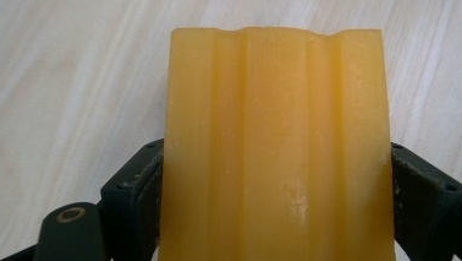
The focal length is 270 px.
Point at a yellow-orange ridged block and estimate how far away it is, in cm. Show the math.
Position in the image: (275, 161)
Edge pixels: (164, 155), (390, 155)
Span in pixels = 390 − 164 = 226 px
Real span ≈ 6.9 cm
Distance = focal length × real span ÷ span in pixels = 270 × 6.9 ÷ 226 = 8.2 cm
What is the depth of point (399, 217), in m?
0.078
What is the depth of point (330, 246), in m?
0.076
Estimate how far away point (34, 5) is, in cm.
13.7
